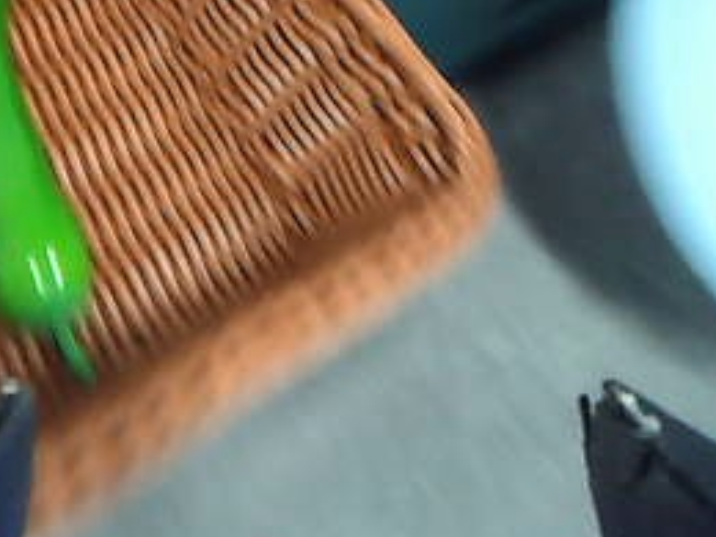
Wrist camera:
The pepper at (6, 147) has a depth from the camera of 0.329 meters.
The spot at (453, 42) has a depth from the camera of 0.438 meters.
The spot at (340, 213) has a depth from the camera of 0.373 meters.
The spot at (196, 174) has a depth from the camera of 0.377 meters.
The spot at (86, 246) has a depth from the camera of 0.330 meters.
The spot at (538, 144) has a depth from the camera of 0.435 meters.
